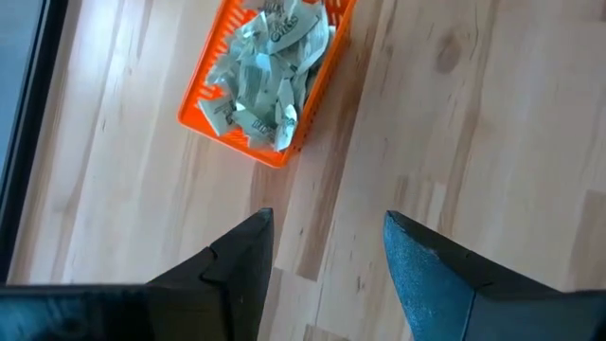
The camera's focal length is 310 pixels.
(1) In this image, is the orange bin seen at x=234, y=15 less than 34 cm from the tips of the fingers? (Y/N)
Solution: Y
